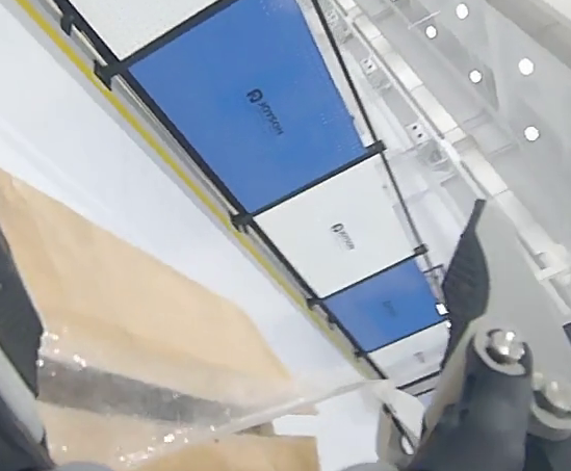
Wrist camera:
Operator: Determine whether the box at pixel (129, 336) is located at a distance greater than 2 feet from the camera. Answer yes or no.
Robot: no
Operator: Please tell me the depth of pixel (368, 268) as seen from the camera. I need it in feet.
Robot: 14
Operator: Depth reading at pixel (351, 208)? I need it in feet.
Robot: 12
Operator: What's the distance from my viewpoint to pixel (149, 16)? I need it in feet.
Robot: 7
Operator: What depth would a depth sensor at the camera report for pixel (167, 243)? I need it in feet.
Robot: 8
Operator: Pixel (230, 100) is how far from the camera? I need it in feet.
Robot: 9
